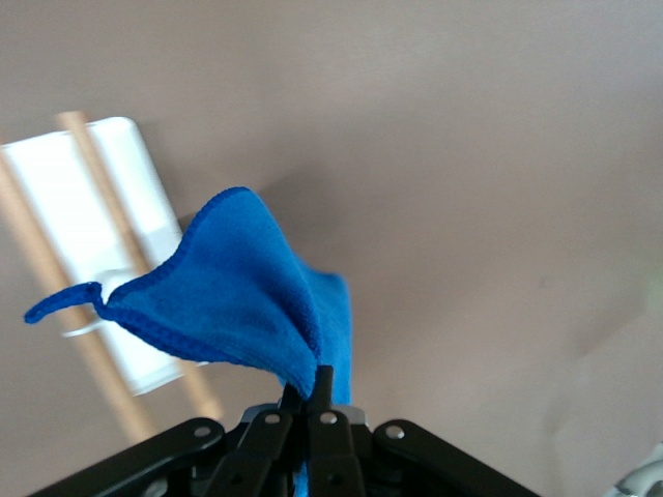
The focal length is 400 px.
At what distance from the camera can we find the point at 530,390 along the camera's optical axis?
636mm

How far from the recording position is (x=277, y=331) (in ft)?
0.48

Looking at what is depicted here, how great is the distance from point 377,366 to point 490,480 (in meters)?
0.42

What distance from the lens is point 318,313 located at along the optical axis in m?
0.17

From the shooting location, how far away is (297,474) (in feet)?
0.40

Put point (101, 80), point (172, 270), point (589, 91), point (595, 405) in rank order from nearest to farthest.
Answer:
point (172, 270) < point (101, 80) < point (589, 91) < point (595, 405)

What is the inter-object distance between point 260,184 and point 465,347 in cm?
36.1

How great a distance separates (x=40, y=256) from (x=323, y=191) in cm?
26.3

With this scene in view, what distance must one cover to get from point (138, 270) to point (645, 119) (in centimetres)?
75.4

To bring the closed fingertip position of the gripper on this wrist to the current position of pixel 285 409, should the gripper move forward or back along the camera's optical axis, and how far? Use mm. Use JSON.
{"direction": "back", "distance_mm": 37}

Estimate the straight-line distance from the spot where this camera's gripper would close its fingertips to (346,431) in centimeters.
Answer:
5.3

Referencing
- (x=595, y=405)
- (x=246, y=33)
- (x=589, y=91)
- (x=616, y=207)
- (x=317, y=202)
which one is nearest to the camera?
(x=246, y=33)

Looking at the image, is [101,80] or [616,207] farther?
[616,207]

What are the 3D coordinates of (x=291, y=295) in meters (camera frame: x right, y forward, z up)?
(-0.018, 0.164, -0.017)

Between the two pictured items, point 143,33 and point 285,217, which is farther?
point 285,217

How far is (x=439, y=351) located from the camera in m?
0.54

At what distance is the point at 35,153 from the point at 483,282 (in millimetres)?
513

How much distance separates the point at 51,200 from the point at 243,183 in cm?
16.0

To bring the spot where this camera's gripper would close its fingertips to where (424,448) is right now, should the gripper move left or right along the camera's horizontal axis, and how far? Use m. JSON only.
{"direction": "right", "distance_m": 0.034}

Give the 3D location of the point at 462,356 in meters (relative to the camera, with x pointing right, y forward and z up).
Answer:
(0.179, 0.560, -0.145)

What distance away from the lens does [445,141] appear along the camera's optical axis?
482 millimetres

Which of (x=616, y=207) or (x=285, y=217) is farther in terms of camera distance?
(x=616, y=207)

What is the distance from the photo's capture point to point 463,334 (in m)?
0.55

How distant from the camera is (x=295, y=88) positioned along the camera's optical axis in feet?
1.30

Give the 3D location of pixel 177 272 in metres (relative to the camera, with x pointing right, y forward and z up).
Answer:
(-0.063, 0.160, -0.008)

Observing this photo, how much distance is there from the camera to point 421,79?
45.3cm

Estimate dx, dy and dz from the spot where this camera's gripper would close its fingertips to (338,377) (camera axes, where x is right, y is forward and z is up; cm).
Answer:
(1.2, 0.3, 1.0)
